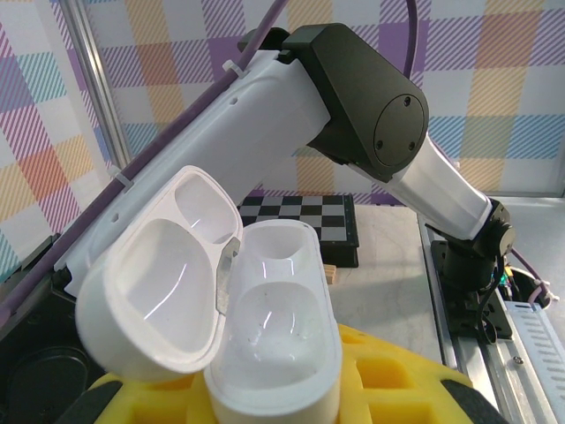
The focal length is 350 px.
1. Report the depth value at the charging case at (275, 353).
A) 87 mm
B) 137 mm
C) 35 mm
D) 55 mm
D
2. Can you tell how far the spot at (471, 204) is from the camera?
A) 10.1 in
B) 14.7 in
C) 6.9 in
B
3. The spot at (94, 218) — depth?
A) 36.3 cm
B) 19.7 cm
B
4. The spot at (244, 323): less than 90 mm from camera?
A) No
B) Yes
B
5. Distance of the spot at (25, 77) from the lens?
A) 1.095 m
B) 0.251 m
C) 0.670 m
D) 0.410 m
C
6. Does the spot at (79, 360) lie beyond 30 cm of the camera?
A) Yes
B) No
B
